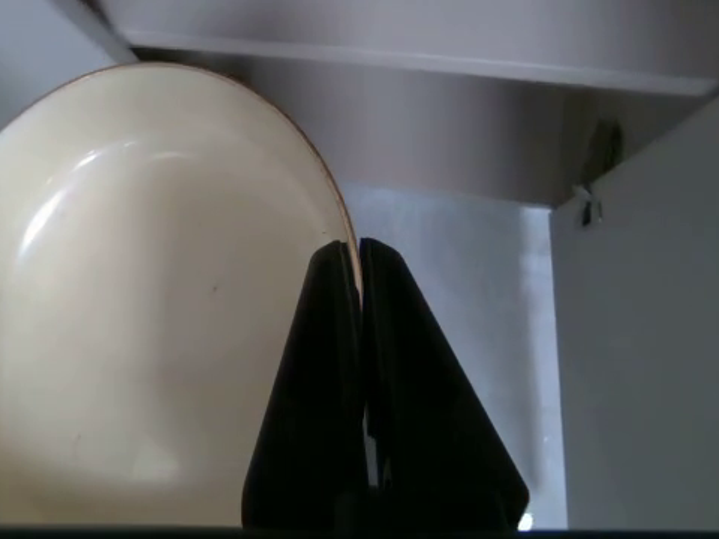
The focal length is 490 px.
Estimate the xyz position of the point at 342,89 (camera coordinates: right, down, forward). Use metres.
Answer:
(-0.024, -0.239, 0.647)

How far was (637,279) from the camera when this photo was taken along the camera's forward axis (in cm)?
40.5

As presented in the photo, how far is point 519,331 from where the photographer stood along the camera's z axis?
70.1cm

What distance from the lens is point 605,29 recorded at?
1.101 feet

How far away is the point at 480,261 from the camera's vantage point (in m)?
0.709

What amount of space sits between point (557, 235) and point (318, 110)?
33.7 cm

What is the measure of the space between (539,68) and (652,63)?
0.221 ft

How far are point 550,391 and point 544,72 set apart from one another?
0.482m

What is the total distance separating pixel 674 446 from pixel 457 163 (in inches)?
15.43

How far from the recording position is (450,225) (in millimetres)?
714

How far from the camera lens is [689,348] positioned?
1.103 feet

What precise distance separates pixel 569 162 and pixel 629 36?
0.254m

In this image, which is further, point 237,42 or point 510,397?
point 510,397

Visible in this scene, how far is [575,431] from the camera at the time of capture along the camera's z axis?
52.8cm

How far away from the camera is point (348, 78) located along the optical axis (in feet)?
2.122

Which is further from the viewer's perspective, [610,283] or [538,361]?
[538,361]

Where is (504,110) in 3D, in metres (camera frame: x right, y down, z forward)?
(0.179, -0.199, 0.626)

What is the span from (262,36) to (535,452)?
629mm

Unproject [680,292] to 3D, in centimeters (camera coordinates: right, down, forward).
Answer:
(21.6, 1.6, 34.9)

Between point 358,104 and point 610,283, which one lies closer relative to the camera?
point 610,283

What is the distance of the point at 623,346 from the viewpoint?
1.400 feet
